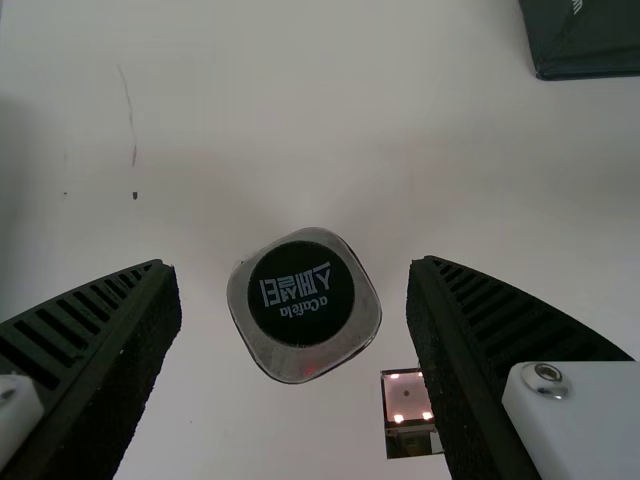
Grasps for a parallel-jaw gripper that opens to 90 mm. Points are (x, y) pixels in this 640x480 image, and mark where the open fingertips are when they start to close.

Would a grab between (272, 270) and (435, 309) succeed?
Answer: No

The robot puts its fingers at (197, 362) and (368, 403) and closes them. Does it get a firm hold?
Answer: No

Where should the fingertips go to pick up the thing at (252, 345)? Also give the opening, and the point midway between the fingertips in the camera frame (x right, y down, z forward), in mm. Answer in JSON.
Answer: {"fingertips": [[228, 363], [376, 262]], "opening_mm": 76, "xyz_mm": [-7, 33, 167]}

